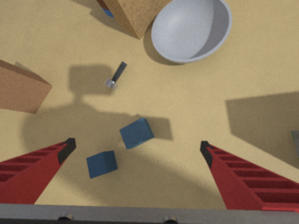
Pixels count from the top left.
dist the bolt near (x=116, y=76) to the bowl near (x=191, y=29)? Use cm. Estimated: 12.5 cm.
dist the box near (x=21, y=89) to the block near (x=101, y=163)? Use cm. Estimated: 18.5 cm.
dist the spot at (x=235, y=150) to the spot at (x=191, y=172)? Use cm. Estimated: 5.5 cm.
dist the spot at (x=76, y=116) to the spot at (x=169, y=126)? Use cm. Estimated: 15.7 cm.
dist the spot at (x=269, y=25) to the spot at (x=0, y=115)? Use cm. Estimated: 49.0 cm.
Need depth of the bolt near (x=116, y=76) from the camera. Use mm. 212 mm.
